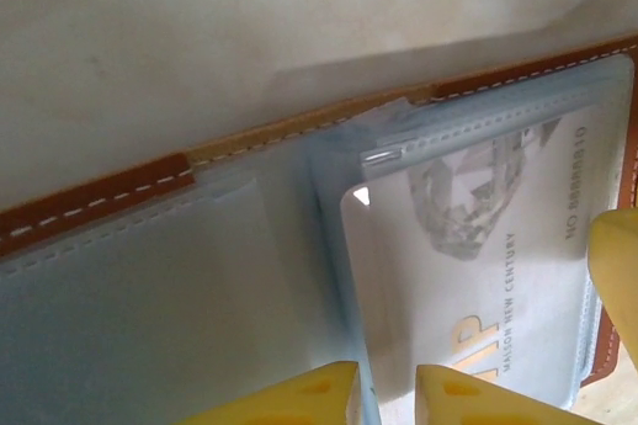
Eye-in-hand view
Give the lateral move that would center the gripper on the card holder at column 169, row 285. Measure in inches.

left by 1.5 inches

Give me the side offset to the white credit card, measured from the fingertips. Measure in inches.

right by 0.6 inches

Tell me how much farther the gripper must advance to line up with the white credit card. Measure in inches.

0.3 inches

